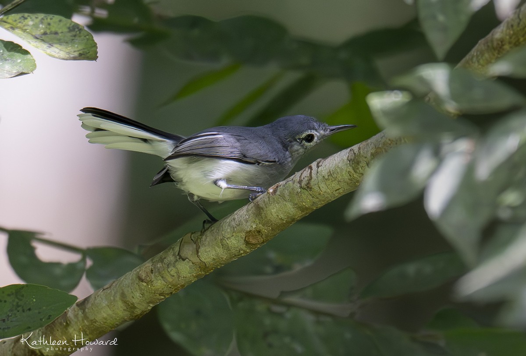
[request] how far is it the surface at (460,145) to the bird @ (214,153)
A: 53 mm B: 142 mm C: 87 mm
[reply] B
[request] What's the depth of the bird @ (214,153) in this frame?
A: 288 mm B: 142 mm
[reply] A
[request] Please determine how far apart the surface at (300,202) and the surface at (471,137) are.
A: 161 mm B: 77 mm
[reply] B
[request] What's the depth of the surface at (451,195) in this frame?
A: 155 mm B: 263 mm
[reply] A
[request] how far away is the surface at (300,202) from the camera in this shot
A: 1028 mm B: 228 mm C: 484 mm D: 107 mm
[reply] B
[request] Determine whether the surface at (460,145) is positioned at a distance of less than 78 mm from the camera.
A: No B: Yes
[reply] A
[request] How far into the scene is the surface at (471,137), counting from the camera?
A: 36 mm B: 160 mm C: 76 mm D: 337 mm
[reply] B
